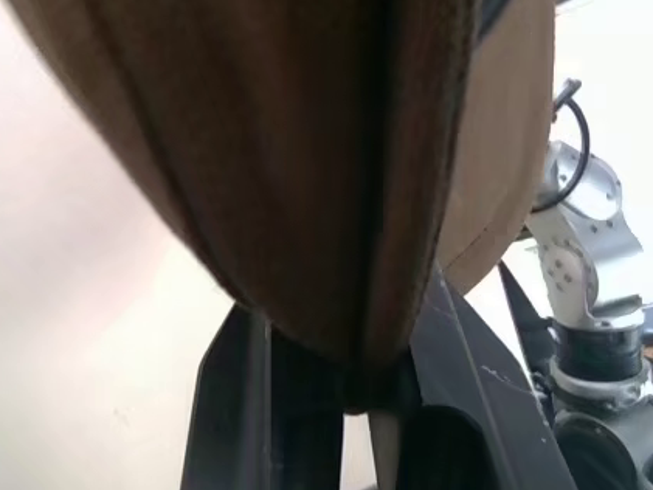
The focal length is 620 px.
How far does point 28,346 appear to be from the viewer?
0.185 meters

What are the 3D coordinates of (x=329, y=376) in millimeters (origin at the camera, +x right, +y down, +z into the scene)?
(0, 14, 67)

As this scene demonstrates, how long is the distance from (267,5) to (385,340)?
0.121 ft

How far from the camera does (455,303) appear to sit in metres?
0.077

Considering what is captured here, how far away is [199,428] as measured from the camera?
0.202 feet

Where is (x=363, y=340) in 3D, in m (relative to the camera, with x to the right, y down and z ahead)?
(0.004, 0.010, 0.067)

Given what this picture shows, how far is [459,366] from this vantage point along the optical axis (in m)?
0.068

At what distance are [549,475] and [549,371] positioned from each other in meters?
0.433

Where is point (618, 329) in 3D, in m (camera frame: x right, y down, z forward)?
(0.188, 0.054, 0.411)

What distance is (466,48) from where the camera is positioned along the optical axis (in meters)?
0.061

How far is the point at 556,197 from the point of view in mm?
382

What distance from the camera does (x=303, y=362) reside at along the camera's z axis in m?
0.068

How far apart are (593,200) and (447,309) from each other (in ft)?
1.142

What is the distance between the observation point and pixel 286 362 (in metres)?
0.068

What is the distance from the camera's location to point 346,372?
7.0cm

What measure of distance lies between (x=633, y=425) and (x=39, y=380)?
0.386 meters
